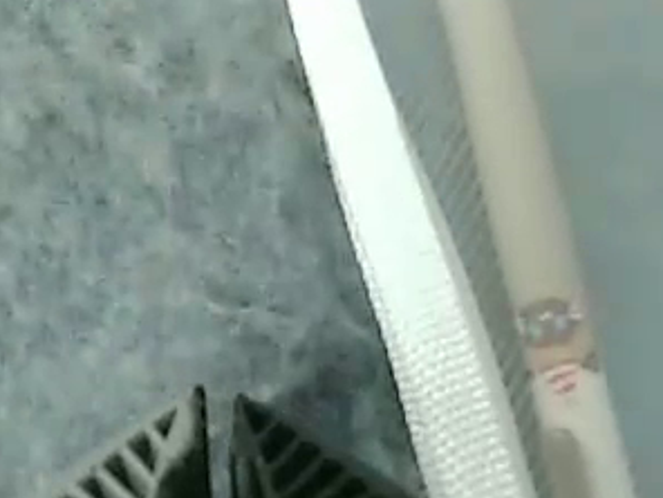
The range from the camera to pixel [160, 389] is 6.3 in.
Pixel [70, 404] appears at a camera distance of 6.2 in.
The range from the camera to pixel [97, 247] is 6.4 in.
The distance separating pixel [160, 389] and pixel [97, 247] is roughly 1.0 in.
